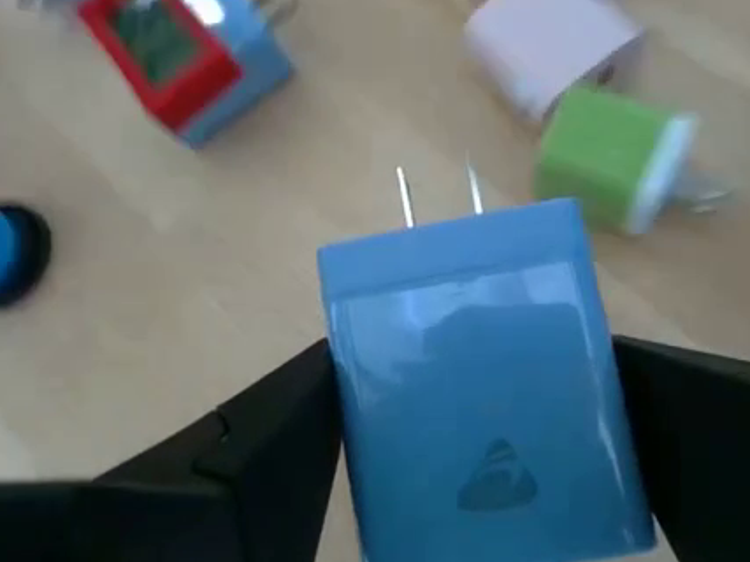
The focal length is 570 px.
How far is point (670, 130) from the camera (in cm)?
16.1
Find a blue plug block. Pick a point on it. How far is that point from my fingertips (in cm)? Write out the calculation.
Where the fingertips would meet: at (482, 364), depth ~ 10.9 cm
Blue plug block: at (480, 374), depth ~ 8.7 cm
Ahead = object depth - fingertip depth = 8.7 - 10.9 = -2.2 cm
Right of the fingertips ~ -0.2 cm
Down from the fingertips ~ -0.2 cm
Distance = sqrt(ahead**2 + right**2 + down**2) = sqrt((-2.2)**2 + (-0.2)**2 + (-0.2)**2) = 2.2 cm
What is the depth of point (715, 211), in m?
0.184
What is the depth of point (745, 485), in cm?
6.7
